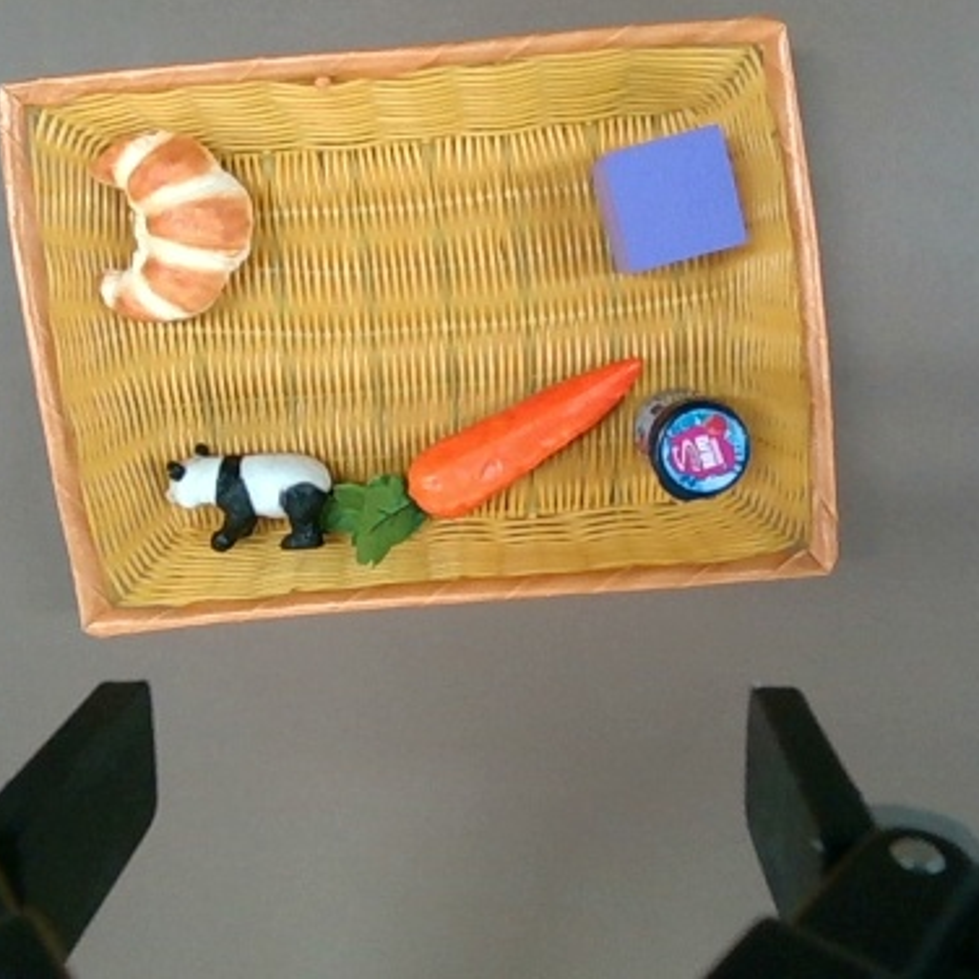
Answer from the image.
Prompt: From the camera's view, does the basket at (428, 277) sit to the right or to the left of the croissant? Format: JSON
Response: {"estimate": "right"}

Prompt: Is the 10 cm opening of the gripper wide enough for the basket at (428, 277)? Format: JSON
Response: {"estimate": false}

